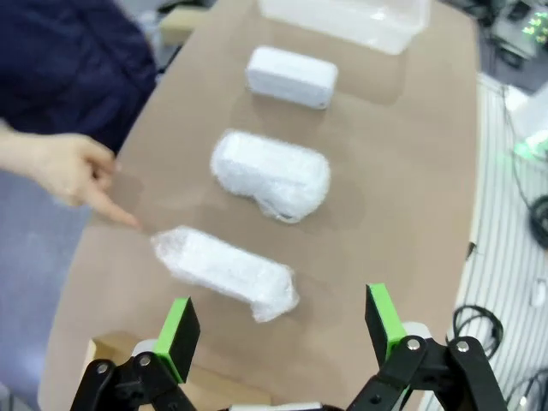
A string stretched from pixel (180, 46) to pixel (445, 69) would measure 145.0 cm.
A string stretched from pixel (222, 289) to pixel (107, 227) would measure 23.0 cm.
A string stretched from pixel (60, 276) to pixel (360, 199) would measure 151.2 cm.
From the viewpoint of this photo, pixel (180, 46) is 150.4 cm away.
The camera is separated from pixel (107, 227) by 44.2 cm.
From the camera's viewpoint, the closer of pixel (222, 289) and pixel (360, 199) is pixel (222, 289).
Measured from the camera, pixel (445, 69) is 53.7 cm away.
